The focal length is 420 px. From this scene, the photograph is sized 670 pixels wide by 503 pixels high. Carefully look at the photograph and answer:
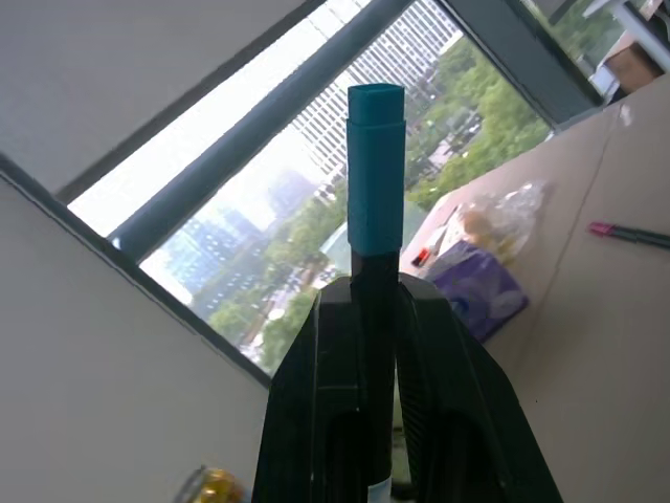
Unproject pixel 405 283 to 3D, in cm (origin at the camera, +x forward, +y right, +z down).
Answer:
(9.1, 1.5, 0.6)

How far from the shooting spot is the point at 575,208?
434 millimetres

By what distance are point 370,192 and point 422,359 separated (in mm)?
33

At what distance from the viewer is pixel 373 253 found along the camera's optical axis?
0.09 m

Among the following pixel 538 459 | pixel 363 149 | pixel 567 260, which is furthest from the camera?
pixel 567 260

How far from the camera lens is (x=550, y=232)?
43.7 centimetres

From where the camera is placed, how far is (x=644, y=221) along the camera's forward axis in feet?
1.12

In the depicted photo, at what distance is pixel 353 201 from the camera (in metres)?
0.08

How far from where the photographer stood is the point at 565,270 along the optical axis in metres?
0.37

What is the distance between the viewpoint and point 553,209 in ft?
1.52

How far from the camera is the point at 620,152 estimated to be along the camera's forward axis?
446 mm

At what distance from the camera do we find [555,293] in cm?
36.2

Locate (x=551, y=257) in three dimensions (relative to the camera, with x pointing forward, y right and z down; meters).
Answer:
(0.404, 0.211, -0.001)

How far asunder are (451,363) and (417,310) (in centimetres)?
1.5

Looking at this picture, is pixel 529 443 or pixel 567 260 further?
pixel 567 260

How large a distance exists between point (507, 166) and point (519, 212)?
0.21m

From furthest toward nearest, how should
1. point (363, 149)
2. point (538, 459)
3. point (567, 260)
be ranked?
point (567, 260)
point (363, 149)
point (538, 459)

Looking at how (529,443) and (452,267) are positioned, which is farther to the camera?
(452,267)

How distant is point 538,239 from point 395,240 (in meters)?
0.41

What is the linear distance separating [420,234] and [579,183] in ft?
1.02

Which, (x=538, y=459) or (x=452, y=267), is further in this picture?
(x=452, y=267)

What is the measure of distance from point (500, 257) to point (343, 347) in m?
0.43

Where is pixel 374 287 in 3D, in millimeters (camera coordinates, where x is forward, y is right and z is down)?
(87, 8, 6)
